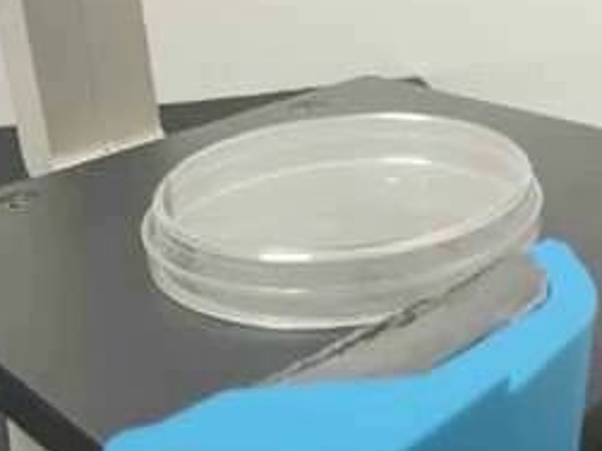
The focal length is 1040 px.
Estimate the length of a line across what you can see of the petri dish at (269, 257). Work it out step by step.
Real size ≈ 8.7 cm
Opposite edges: (145, 240), (541, 201)
Apparent size = sqrt((541 - 145)^2 + (240 - 201)^2) = 398 px
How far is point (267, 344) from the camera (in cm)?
19.8
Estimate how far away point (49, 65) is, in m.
0.317
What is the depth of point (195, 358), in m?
0.195
